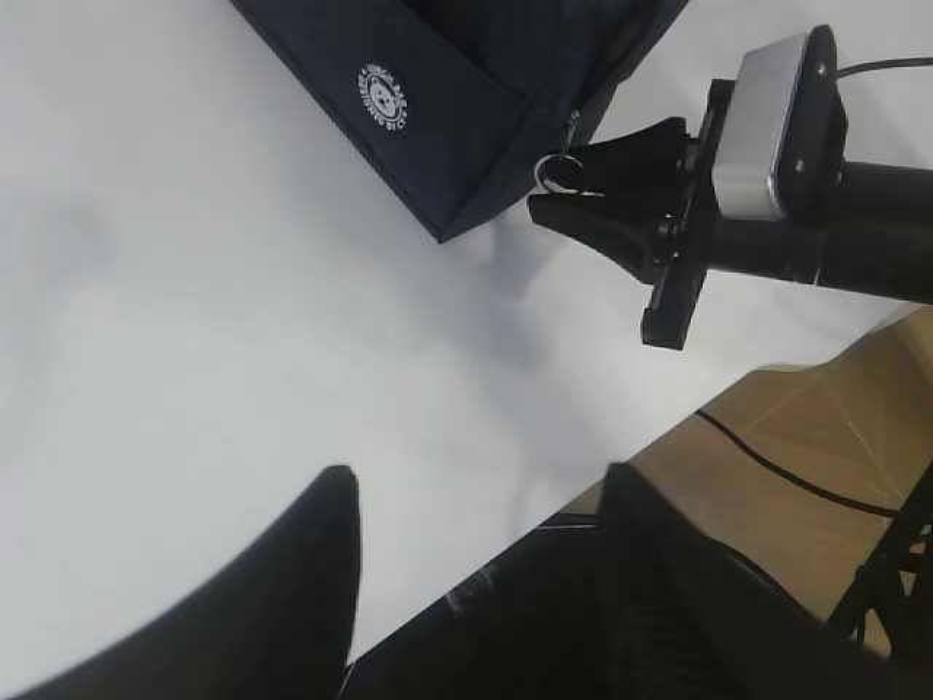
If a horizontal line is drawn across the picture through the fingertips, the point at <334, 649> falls below it.
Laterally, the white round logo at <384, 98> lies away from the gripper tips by 0.047 metres left.
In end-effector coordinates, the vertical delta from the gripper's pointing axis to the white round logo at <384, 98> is 0.049 metres up.
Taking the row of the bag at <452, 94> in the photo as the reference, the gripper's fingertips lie below it.
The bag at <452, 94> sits 0.256 metres from the gripper's fingertips.
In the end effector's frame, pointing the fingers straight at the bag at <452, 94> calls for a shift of 0.011 metres left and 0.054 metres up.
